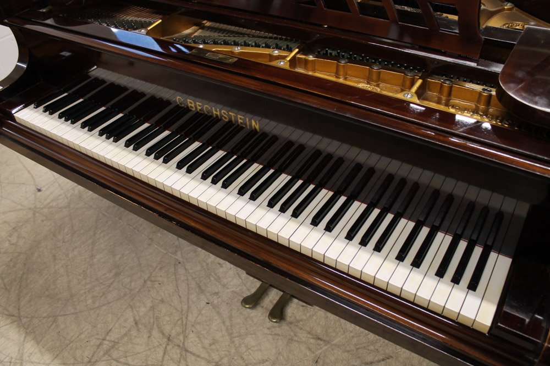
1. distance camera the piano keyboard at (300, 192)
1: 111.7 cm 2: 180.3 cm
1
